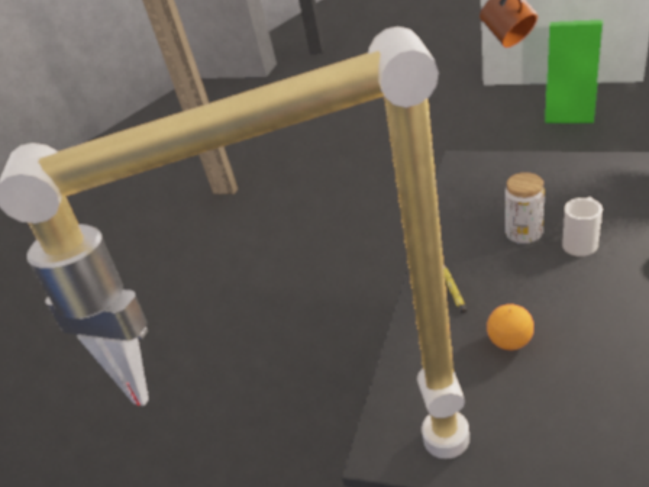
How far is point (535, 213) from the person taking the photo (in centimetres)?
123.1

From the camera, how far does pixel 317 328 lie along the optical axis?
7.176ft

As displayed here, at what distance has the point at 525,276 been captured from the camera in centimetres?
120.8

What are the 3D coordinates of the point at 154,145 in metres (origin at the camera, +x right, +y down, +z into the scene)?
(-0.151, -0.087, 0.604)

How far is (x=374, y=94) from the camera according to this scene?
23.45 inches

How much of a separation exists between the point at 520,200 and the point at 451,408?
504 millimetres

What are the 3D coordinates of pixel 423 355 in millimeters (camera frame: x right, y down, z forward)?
(132, 148, 830)

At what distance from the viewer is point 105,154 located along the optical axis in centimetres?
60.8

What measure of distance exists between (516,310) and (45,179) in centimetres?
74.2

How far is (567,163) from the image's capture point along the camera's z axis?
57.80 inches

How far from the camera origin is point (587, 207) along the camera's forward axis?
1220 mm

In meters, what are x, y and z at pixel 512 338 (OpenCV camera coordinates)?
(0.311, 0.157, 1.034)

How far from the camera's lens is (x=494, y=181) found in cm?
146.4

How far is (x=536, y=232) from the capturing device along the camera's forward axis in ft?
4.14
